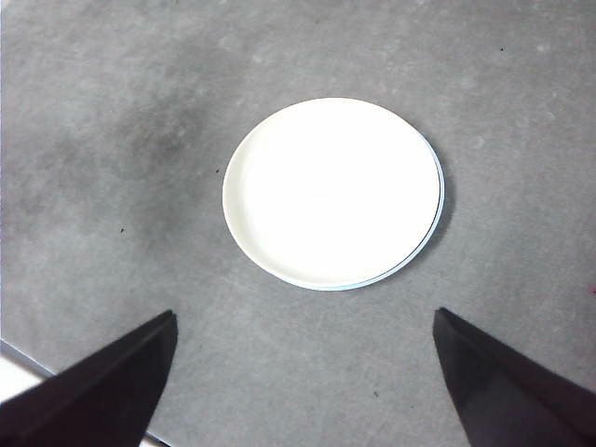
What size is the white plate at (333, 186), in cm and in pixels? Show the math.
True size ≈ 20.1 cm
Edge pixels: (285, 281), (379, 107)
Size in pixels = √((379 − 285)² + (281 − 107)²) = 198 px
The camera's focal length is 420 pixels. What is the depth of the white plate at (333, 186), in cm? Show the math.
Depth = focal length × true size ÷ size in pixels = 420 × 20.1 ÷ 198 = 42.6 cm
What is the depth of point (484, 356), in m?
0.092
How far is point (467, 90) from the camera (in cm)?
44.8
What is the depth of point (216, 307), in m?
0.399
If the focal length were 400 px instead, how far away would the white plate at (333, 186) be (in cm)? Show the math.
Depth = focal length × true size ÷ size in pixels = 400 × 20.1 ÷ 198 = 40.6 cm
